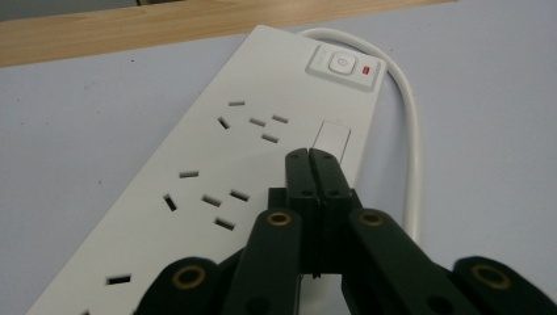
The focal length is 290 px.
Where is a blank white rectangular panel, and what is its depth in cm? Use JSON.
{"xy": [331, 139], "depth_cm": 13.1}
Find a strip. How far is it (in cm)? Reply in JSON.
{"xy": [217, 171], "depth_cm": 12.0}
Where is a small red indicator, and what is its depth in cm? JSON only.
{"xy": [365, 70], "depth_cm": 15.9}
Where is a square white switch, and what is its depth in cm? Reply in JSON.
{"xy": [336, 63], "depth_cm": 16.0}
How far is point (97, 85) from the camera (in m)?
0.18
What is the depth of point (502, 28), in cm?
24.0
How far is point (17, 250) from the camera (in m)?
0.12
